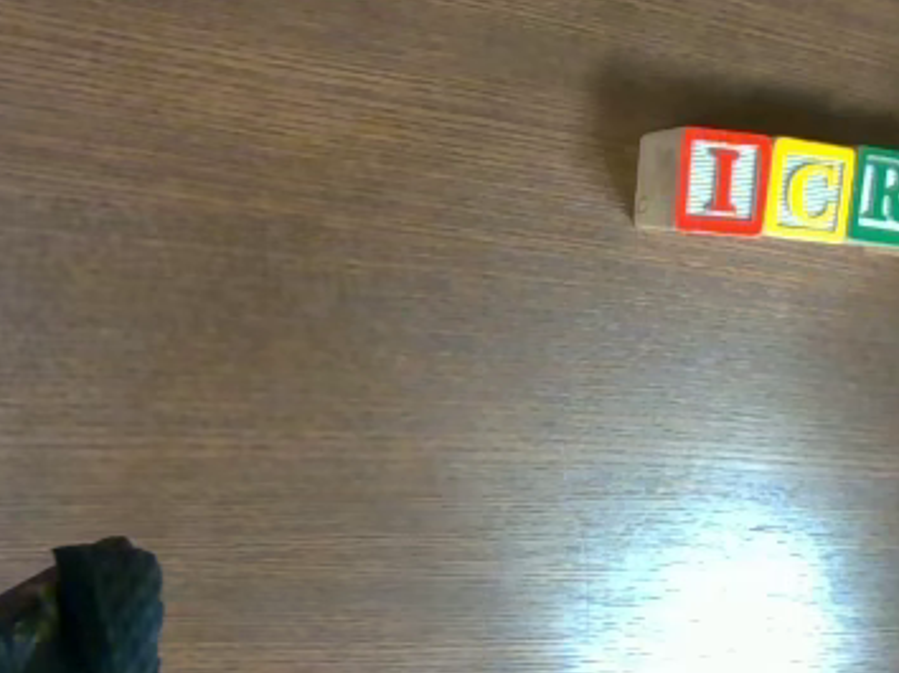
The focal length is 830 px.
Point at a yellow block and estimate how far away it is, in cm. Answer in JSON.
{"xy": [808, 181], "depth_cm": 25.2}
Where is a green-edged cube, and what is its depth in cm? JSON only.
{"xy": [895, 173], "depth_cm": 26.1}
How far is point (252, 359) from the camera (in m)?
0.235
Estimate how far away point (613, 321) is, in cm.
26.9
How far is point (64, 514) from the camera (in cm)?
22.3
